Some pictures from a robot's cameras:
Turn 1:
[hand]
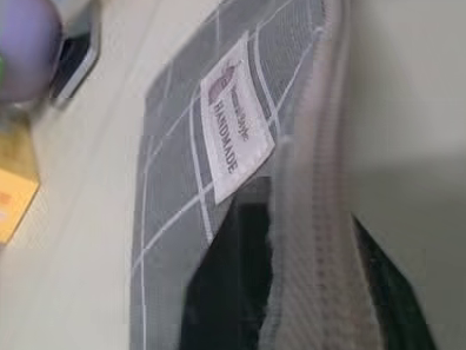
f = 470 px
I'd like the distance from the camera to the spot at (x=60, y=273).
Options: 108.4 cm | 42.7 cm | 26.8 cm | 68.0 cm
26.8 cm

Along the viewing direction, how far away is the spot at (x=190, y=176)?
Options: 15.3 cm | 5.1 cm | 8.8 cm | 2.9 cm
15.3 cm

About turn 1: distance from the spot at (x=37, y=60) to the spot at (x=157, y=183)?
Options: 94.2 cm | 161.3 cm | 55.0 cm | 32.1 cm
32.1 cm

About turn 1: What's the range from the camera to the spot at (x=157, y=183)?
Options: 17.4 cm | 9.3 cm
17.4 cm

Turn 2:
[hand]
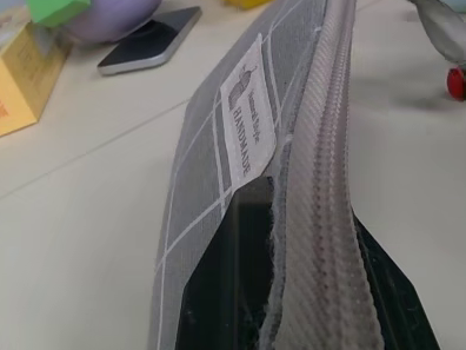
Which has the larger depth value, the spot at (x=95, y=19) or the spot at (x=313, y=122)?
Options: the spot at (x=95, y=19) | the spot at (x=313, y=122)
the spot at (x=95, y=19)

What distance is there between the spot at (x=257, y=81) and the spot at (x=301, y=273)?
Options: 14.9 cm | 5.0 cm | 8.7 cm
8.7 cm

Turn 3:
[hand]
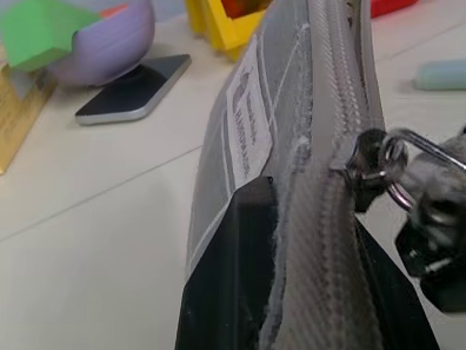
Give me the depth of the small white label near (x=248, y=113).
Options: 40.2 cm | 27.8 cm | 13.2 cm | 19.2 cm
13.2 cm

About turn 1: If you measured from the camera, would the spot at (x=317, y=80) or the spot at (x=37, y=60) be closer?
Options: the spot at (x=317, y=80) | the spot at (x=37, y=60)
the spot at (x=317, y=80)

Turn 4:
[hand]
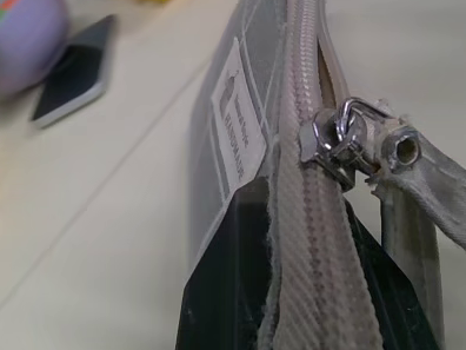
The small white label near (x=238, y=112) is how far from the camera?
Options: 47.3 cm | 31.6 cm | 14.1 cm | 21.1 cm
14.1 cm

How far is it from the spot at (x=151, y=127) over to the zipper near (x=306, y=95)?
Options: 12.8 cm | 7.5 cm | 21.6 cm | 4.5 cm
21.6 cm

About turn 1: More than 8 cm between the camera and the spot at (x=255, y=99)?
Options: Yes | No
Yes

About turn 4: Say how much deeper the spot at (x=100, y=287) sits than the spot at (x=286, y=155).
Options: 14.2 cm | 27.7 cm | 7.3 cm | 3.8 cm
14.2 cm

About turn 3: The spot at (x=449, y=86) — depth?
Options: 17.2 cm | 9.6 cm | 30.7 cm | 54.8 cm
30.7 cm

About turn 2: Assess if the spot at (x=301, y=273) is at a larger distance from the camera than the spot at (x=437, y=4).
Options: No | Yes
No

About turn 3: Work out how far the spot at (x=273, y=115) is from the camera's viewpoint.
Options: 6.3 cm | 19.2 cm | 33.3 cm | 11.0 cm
11.0 cm

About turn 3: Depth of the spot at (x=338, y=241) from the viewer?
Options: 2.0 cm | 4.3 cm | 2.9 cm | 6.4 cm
6.4 cm

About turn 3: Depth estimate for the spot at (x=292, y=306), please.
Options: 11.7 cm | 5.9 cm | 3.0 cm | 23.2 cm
5.9 cm

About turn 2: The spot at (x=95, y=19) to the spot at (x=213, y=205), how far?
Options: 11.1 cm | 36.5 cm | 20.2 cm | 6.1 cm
36.5 cm

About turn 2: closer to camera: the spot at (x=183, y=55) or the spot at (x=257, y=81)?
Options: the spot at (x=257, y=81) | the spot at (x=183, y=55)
the spot at (x=257, y=81)

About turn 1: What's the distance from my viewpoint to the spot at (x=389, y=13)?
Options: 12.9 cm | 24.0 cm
12.9 cm

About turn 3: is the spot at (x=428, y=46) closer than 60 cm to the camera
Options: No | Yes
Yes

